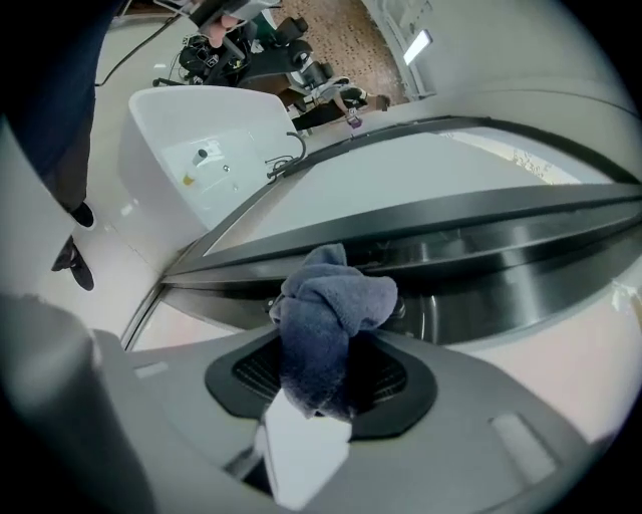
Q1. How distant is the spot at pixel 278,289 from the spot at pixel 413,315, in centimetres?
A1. 19.6 centimetres

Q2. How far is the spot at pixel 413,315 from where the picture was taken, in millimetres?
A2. 142 millimetres

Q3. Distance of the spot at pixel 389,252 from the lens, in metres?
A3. 0.176 metres

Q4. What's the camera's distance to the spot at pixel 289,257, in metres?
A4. 0.249 metres

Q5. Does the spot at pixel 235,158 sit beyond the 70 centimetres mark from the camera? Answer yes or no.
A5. yes

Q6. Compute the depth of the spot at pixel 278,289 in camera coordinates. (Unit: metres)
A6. 0.239 metres

